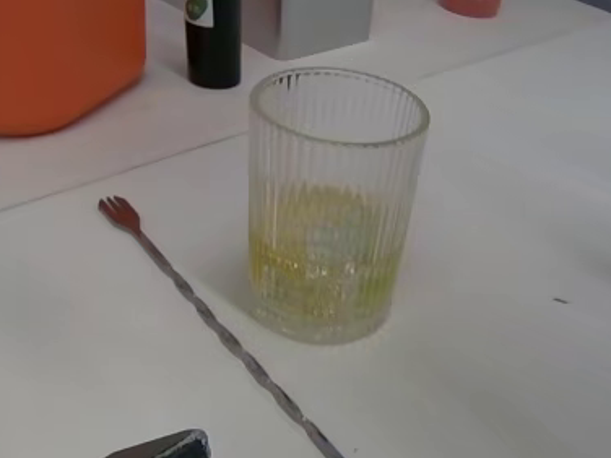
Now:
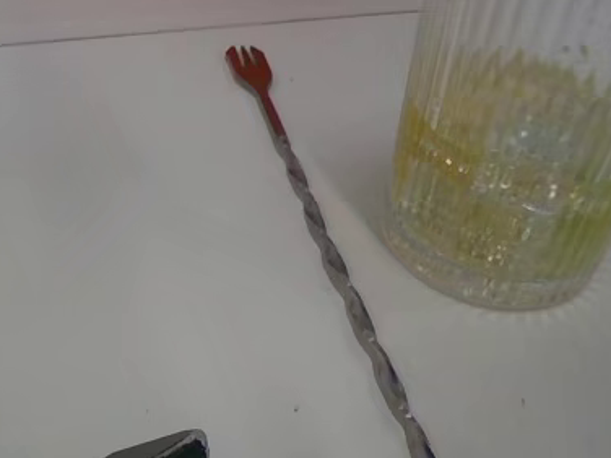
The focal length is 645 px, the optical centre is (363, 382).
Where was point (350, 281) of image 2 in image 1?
[243, 349]
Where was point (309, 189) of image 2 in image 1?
[195, 294]
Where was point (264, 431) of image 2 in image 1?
[220, 450]
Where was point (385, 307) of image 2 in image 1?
[269, 359]
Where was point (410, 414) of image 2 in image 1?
[304, 418]
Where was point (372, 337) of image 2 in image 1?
[268, 379]
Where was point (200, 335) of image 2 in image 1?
[159, 405]
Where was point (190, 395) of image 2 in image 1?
hidden
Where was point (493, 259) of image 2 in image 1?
[328, 314]
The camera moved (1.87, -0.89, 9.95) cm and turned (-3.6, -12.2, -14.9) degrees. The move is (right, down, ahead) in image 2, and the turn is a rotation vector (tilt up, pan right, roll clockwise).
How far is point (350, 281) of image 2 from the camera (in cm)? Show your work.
Match in image 1: (243, 349)
Lens distortion: small
With the camera's turn undone = (243, 349) rotated by (3.6, 12.2, 14.9) degrees = (398, 297)
Disparity in x = 398 - 350 = 48 px
Pixels from centre = 398 - 363 = 35 px
Depth = (focal length · move right - pixels from centre · move ahead) / disparity = (645 · 1.87 - 35 · 9.95) / 48 = (1206.15 - 348.25) / 48 = 857.9 / 48 = 17.9 cm
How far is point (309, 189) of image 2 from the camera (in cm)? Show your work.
Match in image 1: (195, 294)
Lens distortion: small
With the camera's turn undone = (195, 294) rotated by (3.6, 12.2, 14.9) degrees = (366, 233)
Disparity in x = 366 - 309 = 57 px
Pixels from centre = 366 - 363 = 3 px
Depth = (focal length · move right - pixels from centre · move ahead) / disparity = (645 · 1.87 - 3 · 9.95) / 57 = (1206.15 - 29.85) / 57 = 1176.3 / 57 = 20.6 cm
